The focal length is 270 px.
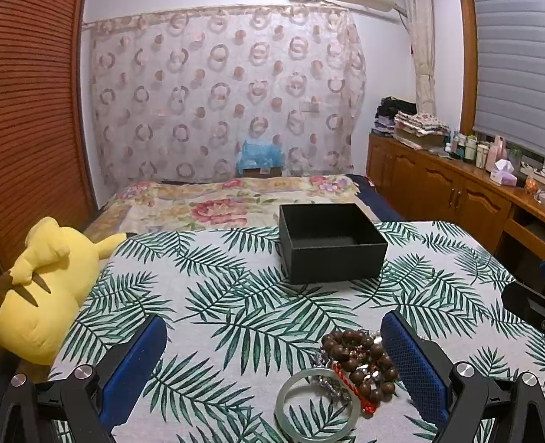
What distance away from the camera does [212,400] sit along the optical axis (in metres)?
0.193

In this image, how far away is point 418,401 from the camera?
0.064 metres

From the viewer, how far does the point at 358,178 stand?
158.7 centimetres

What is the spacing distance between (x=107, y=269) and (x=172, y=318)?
0.525ft

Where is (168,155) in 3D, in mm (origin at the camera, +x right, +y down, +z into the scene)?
(-859, -556, 2056)

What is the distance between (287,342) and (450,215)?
60.47 inches

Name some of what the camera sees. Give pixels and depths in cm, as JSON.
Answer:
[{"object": "leaf-print cloth", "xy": [231, 292], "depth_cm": 32.5}]

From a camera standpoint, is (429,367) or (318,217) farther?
(318,217)

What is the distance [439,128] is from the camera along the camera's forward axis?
1.558 metres

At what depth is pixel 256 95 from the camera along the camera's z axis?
6.544 ft

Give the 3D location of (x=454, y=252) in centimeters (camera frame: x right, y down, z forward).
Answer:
(32.9, 5.0, 40.0)

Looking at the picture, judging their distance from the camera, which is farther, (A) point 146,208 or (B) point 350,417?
(A) point 146,208

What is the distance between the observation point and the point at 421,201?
5.375ft

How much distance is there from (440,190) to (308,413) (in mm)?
1657

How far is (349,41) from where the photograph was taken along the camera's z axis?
1.845 m

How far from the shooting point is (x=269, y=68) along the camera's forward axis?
6.259ft

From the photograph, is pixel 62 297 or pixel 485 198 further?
pixel 485 198

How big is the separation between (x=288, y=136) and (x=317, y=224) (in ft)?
6.184
